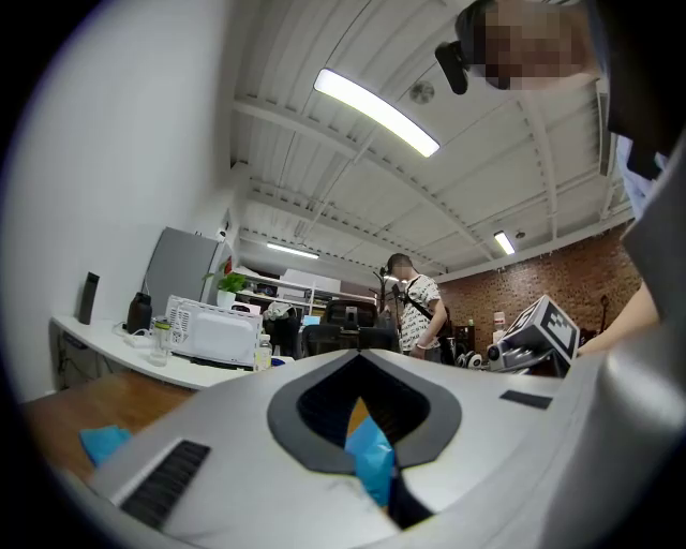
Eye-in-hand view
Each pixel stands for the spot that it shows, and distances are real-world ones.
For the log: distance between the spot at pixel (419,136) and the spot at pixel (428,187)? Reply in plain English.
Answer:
I get 1.04 m.
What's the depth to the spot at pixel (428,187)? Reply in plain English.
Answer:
Maybe 1.99 m.
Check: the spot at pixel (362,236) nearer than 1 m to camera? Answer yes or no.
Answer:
no
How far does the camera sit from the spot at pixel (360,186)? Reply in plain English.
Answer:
2.13 m or so.
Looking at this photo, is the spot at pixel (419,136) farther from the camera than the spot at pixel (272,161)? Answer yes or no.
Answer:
no
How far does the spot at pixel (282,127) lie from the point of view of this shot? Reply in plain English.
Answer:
I'd say 1.32 m.
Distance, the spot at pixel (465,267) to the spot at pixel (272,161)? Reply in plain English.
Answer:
5.16 m or so.
